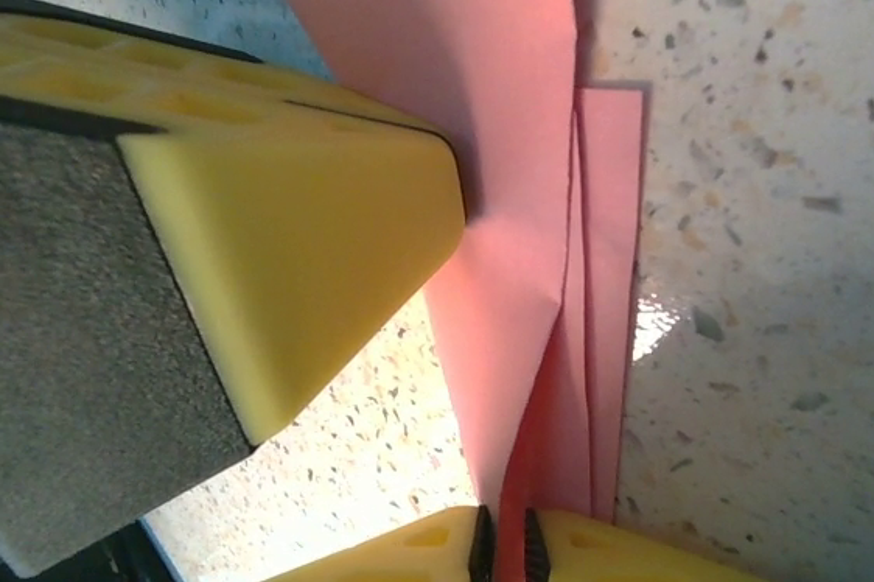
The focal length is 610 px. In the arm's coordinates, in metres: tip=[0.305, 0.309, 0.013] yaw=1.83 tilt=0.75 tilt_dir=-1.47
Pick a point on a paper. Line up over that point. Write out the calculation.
Paper: pixel (447, 25)
Going straight down, the gripper lands at: (518, 530)
Gap right in the picture ~ -0.012 m
Gap up in the picture ~ 0.071 m
Picture right, in the arm's axes = (cos(yaw), sin(yaw)) = (cos(1.83), sin(1.83)) = (-0.256, 0.967)
Picture up, in the arm's axes = (-sin(yaw), cos(yaw)) = (-0.967, -0.256)
Move = gap right * picture right + gap up * picture up = -0.012 * (-0.256, 0.967) + 0.071 * (-0.967, -0.256) = (-0.066, -0.030) m
Target = tip + move = (0.305, 0.309) + (-0.066, -0.030) = (0.239, 0.279) m
Length of the move = sqrt((-0.066)**2 + (-0.030)**2) = 0.072 m
Lined up before the move (within 0.02 m)? 0.072 >= 0.02, so no
